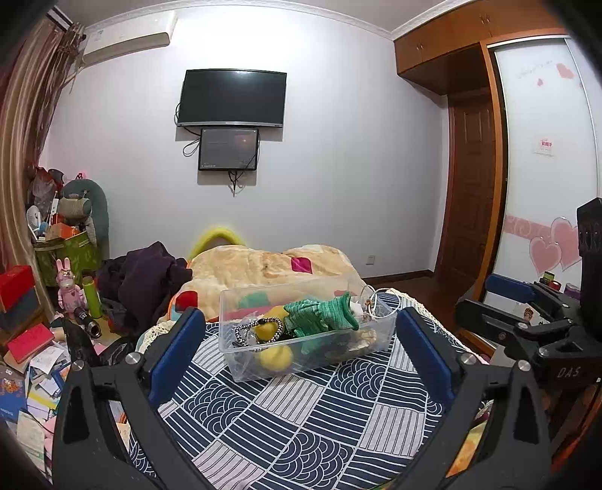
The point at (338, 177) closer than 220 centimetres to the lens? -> yep
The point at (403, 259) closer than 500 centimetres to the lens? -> yep
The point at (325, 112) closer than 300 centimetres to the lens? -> yep
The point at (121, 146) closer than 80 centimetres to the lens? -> nope
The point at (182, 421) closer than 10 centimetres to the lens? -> nope
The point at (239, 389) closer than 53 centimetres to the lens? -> yep
